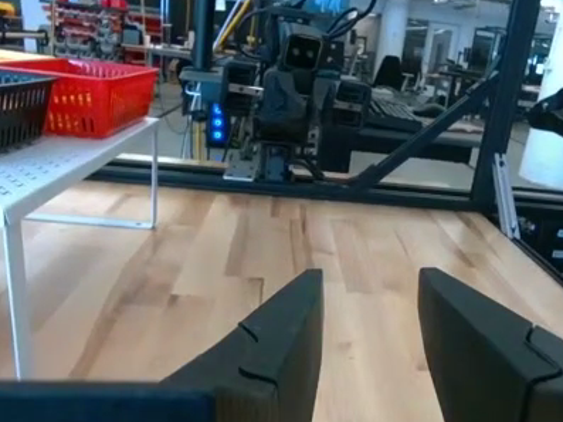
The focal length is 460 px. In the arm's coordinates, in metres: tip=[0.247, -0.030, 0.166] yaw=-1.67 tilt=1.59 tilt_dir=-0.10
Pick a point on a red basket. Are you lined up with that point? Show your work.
Red basket: pixel (104, 88)
Going straight down, the gripper lands: below the picture
Offset right in the picture ≈ -0.208 m
Offset up in the picture ≈ 0.305 m
Picture right, in the arm's axes = (cos(yaw), sin(yaw)) = (cos(-1.67), sin(-1.67)) = (-0.099, -0.995)
Picture up, in the arm's axes = (-sin(yaw), cos(yaw)) = (0.995, -0.099)
Move = offset right × picture right + offset up × picture up = -0.208 × (-0.099, -0.995) + 0.305 × (0.995, -0.099) = (0.324, 0.177) m
New position = tip + move = (0.247, -0.030) + (0.324, 0.177) = (0.571, 0.147) m
Length of the move = √(0.324² + 0.177²) = 0.369 m
Lined up (within 0.02 m)? 0.369 ≥ 0.02, so no
